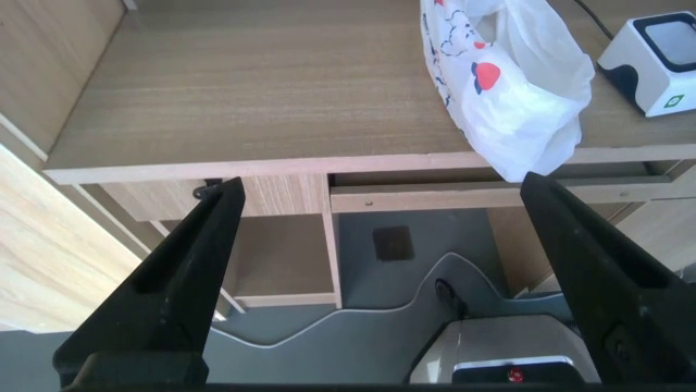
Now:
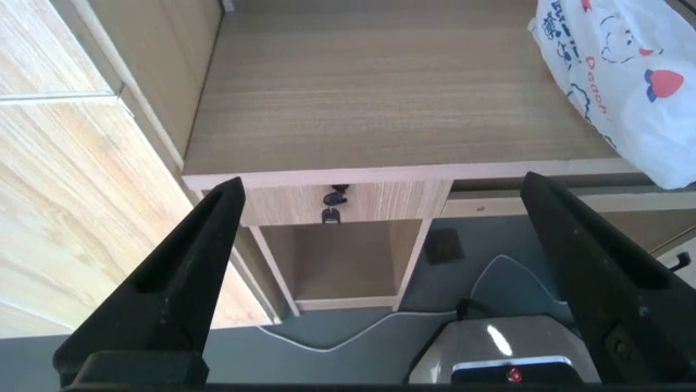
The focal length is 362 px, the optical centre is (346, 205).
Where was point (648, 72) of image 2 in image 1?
[474, 65]
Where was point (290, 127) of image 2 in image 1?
[160, 123]
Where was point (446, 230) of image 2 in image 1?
[399, 227]
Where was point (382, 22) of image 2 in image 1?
[279, 19]
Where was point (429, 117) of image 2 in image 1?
[299, 111]
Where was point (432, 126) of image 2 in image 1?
[299, 121]
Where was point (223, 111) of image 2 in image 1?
[99, 108]
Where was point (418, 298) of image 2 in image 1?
[364, 295]
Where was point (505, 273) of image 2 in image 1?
[452, 271]
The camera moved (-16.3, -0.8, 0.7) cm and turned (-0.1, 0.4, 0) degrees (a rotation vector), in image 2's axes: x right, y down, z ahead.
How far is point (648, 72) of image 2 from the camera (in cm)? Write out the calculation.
In image 1: (474, 65)
Lens distortion: small
With the camera's turn undone = (474, 65) rotated by (0.1, -0.4, 0) degrees = (471, 65)
Parallax in x = 471 - 648 = -177 px
Pixels from centre = 471 - 346 = 125 px
Depth = (focal length · move right - pixels from centre · move ahead) / parallax = (362 · (-16.3) - 125 · 0.7) / (-177) = (-5900.6 - 87.5) / (-177) = -5988.1 / (-177) = 33.8 cm
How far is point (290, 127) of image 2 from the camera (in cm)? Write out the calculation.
In image 1: (160, 123)
Lens distortion: small
With the camera's turn undone = (160, 123) rotated by (0.1, -0.4, 0) degrees = (157, 122)
Parallax in x = 157 - 290 = -133 px
Pixels from centre = 157 - 346 = -189 px
Depth = (focal length · move right - pixels from centre · move ahead) / parallax = (362 · (-16.3) - (-189) · 0.7) / (-133) = (-5900.6 - (-132.3)) / (-133) = -5768.3 / (-133) = 43.4 cm
